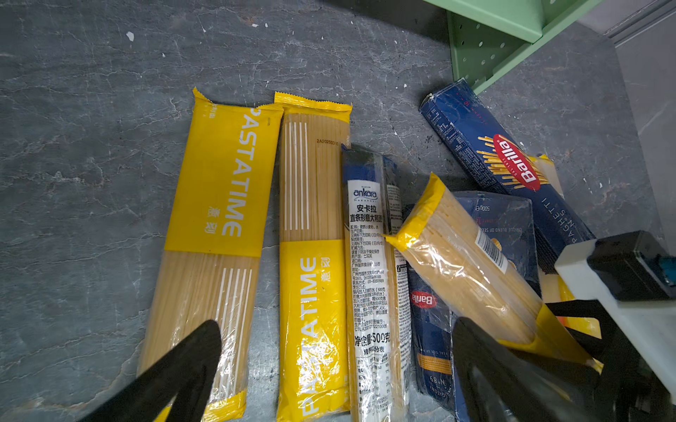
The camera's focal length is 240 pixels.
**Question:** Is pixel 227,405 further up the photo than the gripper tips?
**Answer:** No.

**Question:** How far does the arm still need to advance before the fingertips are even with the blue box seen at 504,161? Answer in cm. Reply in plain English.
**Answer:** To be level with the blue box seen at 504,161, the gripper must still advance 23.1 centimeters.

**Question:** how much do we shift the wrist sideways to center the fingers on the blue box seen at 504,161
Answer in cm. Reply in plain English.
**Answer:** With respect to the gripper tips, the lateral displacement of the blue box seen at 504,161 is 21.5 centimeters right.

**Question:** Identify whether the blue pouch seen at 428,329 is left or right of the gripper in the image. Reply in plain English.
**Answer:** To line up with the blue pouch seen at 428,329, the gripper must shift right.

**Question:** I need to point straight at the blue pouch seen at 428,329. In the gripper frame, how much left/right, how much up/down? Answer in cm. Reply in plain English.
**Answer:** The in-plane displacement from the gripper axis to the blue pouch seen at 428,329 amounts to 9.4 centimeters right and 13.3 centimeters down.

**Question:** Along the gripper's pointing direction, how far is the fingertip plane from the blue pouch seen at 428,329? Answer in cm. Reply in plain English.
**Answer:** For the fingertips to be even with the blue pouch seen at 428,329, the arm must advance 10.0 centimeters.

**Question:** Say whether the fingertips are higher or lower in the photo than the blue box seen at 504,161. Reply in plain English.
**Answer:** In the photo, the fingertips appear lower than the blue box seen at 504,161.

